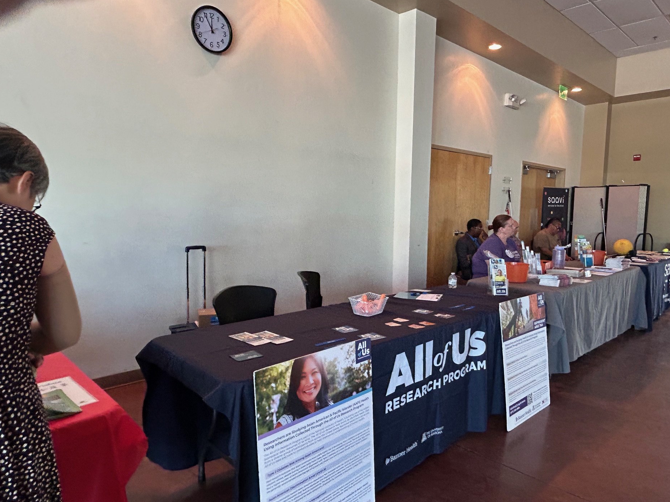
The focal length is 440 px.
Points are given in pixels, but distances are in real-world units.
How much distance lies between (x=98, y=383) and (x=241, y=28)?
9.33 ft

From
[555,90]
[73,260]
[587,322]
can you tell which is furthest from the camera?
[555,90]

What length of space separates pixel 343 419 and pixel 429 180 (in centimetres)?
395

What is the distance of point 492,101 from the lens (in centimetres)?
630

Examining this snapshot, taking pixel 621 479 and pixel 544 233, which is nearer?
pixel 621 479

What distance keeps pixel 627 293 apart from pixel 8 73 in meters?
5.22

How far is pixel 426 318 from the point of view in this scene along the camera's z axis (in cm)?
225

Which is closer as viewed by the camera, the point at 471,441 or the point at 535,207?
the point at 471,441

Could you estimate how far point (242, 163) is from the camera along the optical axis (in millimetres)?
3606

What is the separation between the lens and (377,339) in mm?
1877

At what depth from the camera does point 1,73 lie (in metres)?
2.57

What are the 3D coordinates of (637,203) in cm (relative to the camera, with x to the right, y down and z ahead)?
(521, -81, 755)

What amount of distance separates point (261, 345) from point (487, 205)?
17.4 feet

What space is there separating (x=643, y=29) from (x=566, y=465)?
700 cm

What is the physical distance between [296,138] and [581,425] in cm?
304

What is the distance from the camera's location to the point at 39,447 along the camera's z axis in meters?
0.96

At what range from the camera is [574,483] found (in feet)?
6.65

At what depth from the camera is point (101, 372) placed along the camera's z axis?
303 centimetres

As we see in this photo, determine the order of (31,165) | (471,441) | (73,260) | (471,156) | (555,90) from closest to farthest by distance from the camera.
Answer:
(31,165) → (471,441) → (73,260) → (471,156) → (555,90)

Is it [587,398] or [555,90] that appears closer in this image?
[587,398]

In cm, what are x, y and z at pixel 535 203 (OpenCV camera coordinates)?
(351, -83, 768)

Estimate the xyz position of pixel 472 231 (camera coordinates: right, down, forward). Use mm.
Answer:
(1782, -255, 5695)

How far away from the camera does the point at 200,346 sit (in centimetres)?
180
